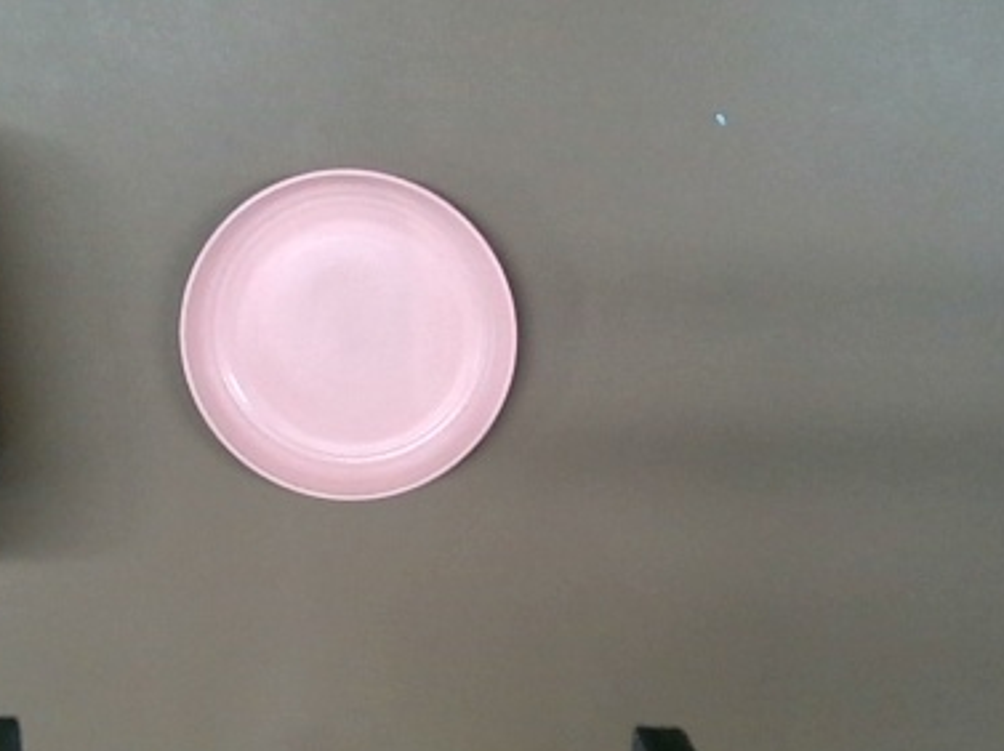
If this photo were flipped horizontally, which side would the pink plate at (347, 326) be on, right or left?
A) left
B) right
B
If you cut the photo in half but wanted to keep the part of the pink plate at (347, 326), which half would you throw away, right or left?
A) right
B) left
A
